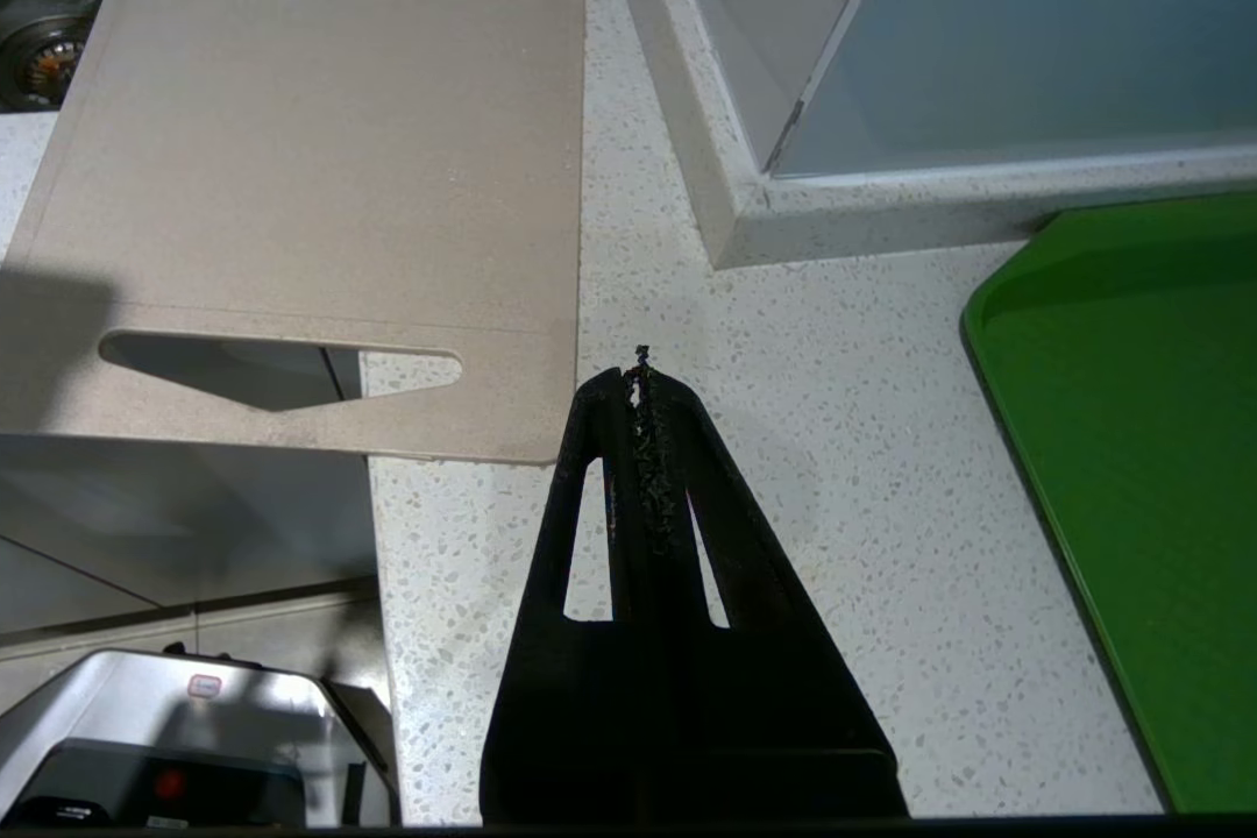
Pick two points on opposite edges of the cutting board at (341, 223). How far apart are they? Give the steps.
Physical size ≈ 25.0 cm
Endpoints: (22, 213), (578, 232)
Size in the image = √((578 - 22)² + (232 - 213)²) = 556 px
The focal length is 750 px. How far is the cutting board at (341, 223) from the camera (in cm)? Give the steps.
Depth = focal length × physical size / size in the image = 750 × 25.0 / 556 = 33.7 cm
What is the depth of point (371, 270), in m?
0.334
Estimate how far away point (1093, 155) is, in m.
0.352
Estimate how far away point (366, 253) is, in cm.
33.7
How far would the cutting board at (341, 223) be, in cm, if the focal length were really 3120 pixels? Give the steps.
Depth = focal length × physical size / size in the image = 3120 × 25.0 / 556 = 140.3 cm
